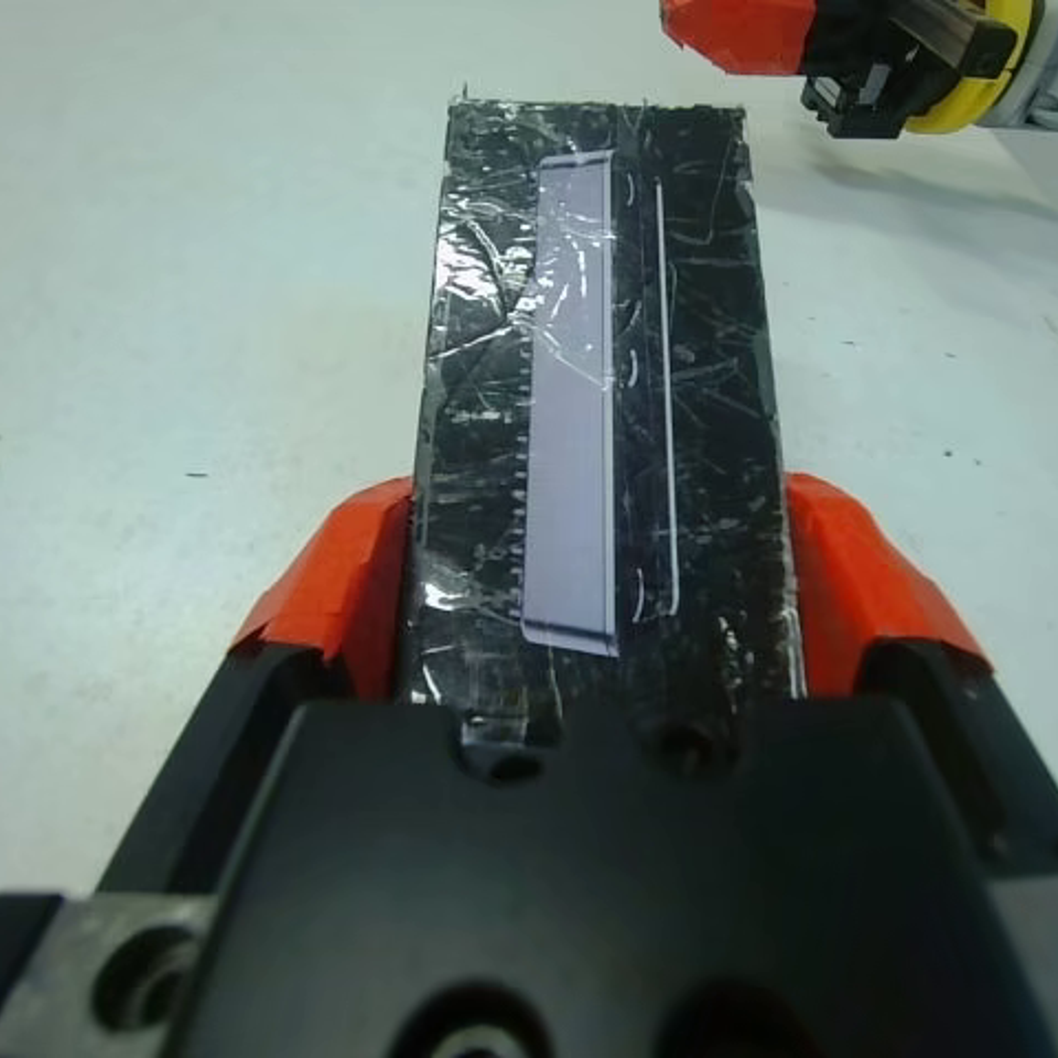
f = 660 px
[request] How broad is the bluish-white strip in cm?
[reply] 1.4
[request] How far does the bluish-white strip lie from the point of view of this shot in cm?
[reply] 11.2
